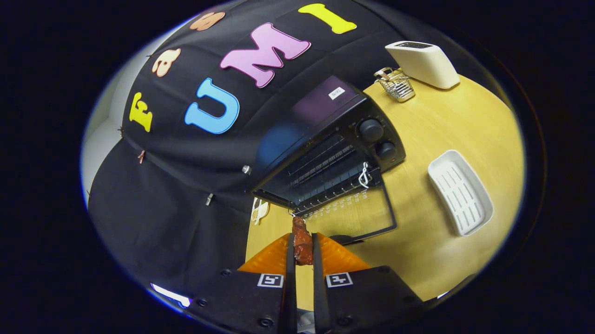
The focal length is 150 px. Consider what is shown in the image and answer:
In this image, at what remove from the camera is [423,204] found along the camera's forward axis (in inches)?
8.14

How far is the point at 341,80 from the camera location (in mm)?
244

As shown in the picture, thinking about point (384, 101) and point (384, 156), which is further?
point (384, 101)

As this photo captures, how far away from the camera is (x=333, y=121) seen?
0.650 ft

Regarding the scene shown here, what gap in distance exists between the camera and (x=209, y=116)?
649 mm

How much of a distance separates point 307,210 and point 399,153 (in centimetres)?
27.2

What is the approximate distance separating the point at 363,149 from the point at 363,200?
0.468 ft

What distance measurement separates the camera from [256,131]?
75.1 centimetres

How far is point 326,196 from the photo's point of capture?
0.35m

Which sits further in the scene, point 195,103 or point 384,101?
point 195,103

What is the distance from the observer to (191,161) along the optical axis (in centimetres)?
82.4

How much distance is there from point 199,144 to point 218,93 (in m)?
0.38

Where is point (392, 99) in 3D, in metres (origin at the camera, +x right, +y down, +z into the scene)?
(0.289, -0.268, 0.366)

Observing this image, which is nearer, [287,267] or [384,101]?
[287,267]

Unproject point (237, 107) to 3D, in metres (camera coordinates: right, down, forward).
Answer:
(-0.319, -0.372, 0.641)

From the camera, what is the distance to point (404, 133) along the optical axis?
0.30 metres

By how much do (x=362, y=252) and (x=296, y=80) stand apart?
743 mm

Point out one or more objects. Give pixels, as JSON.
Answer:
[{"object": "black toaster oven", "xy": [325, 139]}, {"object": "wooden table", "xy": [437, 134]}]
